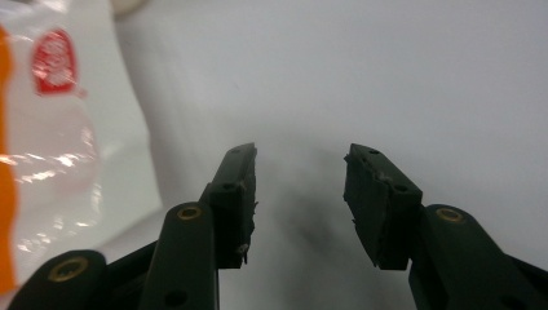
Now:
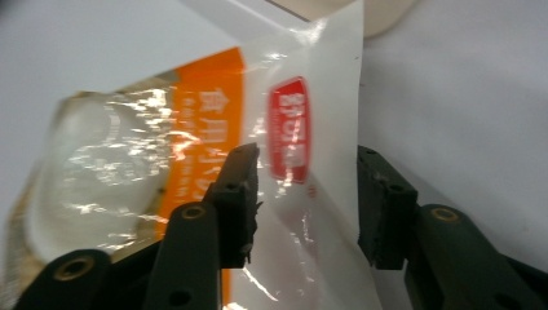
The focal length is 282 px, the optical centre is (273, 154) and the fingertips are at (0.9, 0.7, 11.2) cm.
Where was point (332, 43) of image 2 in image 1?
[83, 11]
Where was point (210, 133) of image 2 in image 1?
out of view
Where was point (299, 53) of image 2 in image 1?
[55, 16]
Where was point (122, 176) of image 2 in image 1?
out of view
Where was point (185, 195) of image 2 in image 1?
out of view
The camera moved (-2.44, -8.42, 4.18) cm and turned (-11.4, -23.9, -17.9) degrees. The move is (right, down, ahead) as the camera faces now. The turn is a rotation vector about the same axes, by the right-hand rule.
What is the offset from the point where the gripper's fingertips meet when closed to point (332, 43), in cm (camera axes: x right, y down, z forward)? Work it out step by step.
In image 1: (83, 11)
Lens distortion: small
With the camera's turn undone = (83, 11) rotated by (11.4, 23.9, 17.9) degrees = (265, -76)
Disparity in y = -76 - 43 = -119 px
Pixels from centre = -76 - 154 = -230 px
Depth = (focal length * move down - pixels from centre * move ahead) / disparity = (282 * (-8.42) - (-230) * 4.18) / (-119) = (-2374.44 - (-961.4)) / (-119) = -1413.04 / (-119) = 11.9 cm
Right of the camera = (x - centre x) * depth / focal length = (332 - 273) * 11.9 / 282 = 2.5 cm
Down from the camera = (y - centre y) * depth / focal length = (43 - 154) * 11.9 / 282 = -4.7 cm
Offset = (right, down, depth) - fingertips = (2.5, -4.7, 11.9) - (0.9, 0.7, 11.2) = (1.6, -5.4, 0.7) cm
Between the fingers? no
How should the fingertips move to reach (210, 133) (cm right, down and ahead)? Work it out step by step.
In image 1: out of view, so can't triangulate
Depth ~ 13.0 cm
Right of the camera = (x - centre x) * depth / focal length = (210 - 273) * 13.0 / 282 = -2.9 cm
Down from the camera = (y - centre y) * depth / focal length = (133 - 154) * 13.0 / 282 = -1.0 cm
Offset = (right, down, depth) - fingertips = (-2.9, -1.0, 13.0) - (0.9, 0.7, 11.2) = (-3.8, -1.7, 1.8) cm
Between the fingers? no
